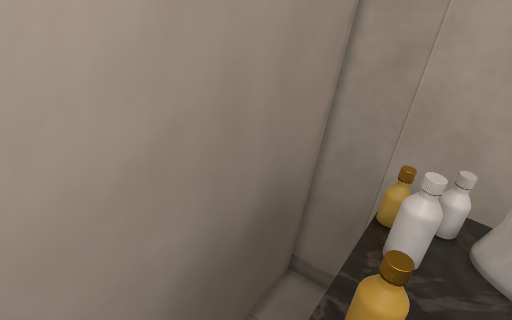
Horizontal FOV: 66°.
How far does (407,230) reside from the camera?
0.663 metres

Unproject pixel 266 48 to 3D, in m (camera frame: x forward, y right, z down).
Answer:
(0.822, 0.022, -0.234)

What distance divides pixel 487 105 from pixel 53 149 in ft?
3.648

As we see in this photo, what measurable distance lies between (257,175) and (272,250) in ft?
1.612

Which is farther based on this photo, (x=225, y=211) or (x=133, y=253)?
(x=225, y=211)

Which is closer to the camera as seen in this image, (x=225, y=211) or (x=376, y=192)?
(x=225, y=211)

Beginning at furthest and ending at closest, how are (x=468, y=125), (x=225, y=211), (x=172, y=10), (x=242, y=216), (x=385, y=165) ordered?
(x=385, y=165) → (x=468, y=125) → (x=242, y=216) → (x=225, y=211) → (x=172, y=10)

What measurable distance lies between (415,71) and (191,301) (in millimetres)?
916

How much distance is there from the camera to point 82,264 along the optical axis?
59.5cm

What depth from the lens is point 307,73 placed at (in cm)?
106.8

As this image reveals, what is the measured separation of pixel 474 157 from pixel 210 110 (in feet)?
2.851

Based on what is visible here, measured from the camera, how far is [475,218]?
1.240 m

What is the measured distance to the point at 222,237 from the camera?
1.005 m

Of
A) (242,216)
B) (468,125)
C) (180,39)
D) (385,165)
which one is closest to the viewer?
(180,39)

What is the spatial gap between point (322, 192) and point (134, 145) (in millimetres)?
1030

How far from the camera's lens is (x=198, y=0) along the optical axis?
590 millimetres

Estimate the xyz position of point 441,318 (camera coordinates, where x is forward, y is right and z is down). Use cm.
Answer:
(61.9, 29.3, 25.0)

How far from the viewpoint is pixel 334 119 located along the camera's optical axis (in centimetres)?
137.6

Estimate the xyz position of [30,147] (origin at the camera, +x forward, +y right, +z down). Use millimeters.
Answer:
(446, -257, -14)

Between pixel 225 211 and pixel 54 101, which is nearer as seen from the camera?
pixel 54 101

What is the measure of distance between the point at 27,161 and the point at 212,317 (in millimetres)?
868

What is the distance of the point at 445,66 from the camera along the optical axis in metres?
1.132

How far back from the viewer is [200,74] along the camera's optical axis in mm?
664
